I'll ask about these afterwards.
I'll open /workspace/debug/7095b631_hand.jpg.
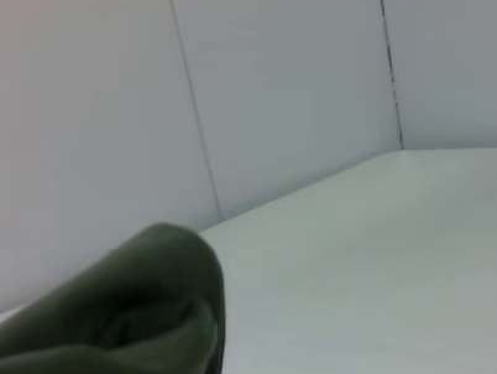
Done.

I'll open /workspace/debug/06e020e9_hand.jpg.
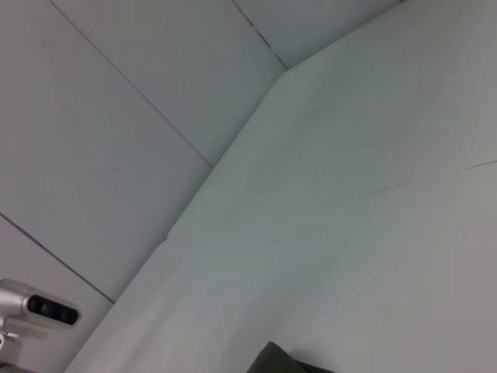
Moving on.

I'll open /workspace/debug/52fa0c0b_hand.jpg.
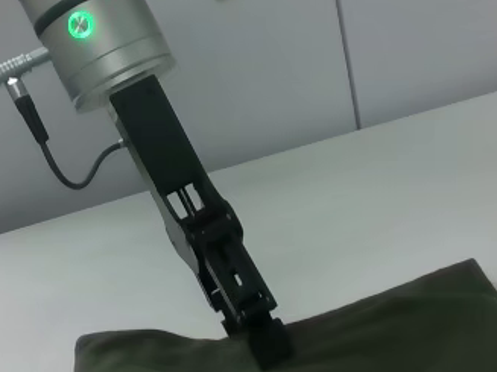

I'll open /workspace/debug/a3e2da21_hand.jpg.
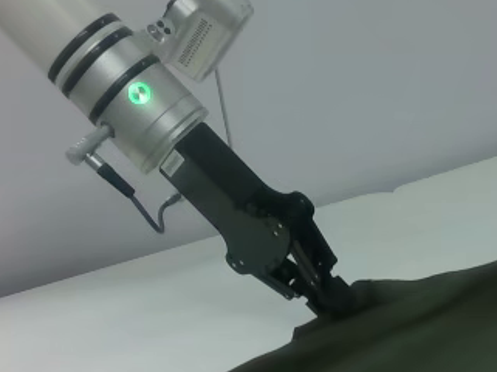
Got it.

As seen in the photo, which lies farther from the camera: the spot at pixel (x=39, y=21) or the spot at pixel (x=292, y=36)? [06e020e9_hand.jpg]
the spot at pixel (x=292, y=36)
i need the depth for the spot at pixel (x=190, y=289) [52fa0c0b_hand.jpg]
22.8 inches
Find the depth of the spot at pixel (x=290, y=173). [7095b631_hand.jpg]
43.8 inches
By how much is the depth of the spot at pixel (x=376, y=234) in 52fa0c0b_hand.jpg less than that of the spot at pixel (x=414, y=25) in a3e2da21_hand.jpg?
16.9 inches
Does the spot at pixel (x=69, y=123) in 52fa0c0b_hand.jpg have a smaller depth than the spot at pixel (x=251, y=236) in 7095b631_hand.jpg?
yes
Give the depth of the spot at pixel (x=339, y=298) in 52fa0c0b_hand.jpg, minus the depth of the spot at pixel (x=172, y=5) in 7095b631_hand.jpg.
-17.4 inches
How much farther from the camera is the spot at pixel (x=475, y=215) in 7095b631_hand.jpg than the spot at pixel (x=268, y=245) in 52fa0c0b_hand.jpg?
6.9 inches
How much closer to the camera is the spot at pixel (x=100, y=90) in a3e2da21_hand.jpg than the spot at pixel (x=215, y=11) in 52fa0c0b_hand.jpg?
6.6 inches
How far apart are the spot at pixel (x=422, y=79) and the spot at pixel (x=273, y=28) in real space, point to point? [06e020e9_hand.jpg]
25.3 inches
